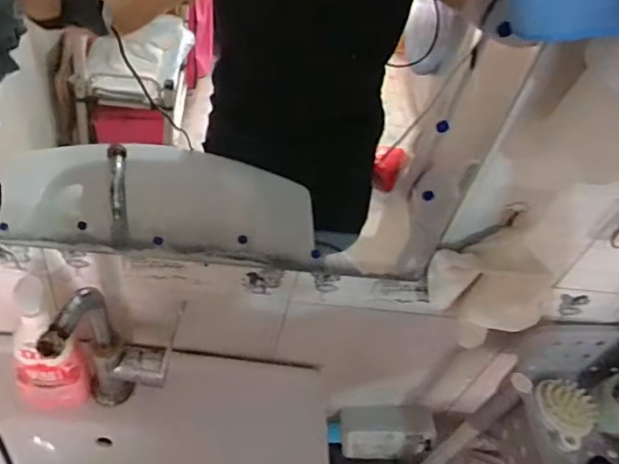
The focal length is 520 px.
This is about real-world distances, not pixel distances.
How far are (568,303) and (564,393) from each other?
0.426 ft

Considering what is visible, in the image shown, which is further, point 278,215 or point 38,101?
point 38,101

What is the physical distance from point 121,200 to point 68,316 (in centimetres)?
18.2

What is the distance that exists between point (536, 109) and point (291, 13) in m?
0.592

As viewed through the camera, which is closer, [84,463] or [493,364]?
[84,463]

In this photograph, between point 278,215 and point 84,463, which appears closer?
point 84,463

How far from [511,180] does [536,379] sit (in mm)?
336

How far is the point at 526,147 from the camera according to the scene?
48.6cm

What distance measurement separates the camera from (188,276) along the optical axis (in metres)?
0.610

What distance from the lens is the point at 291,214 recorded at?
979mm

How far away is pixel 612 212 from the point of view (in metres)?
0.566

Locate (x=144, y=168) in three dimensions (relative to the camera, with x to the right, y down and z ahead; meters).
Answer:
(-0.335, -0.128, 1.004)

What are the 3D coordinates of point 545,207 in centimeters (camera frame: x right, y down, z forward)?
(22.1, -2.6, 53.9)

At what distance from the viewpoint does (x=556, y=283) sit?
25.40 inches

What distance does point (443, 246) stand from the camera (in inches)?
22.94

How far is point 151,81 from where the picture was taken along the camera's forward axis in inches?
59.62

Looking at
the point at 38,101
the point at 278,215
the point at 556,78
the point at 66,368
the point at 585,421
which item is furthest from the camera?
the point at 38,101

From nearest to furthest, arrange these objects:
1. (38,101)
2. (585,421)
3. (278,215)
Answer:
(585,421) < (278,215) < (38,101)

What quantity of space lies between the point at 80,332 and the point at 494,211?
0.492m

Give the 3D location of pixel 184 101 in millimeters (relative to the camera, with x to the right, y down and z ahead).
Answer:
(-555, -573, 2196)

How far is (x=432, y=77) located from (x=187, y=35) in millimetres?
1261

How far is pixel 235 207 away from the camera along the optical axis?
3.355 feet

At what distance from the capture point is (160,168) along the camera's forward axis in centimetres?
100.7
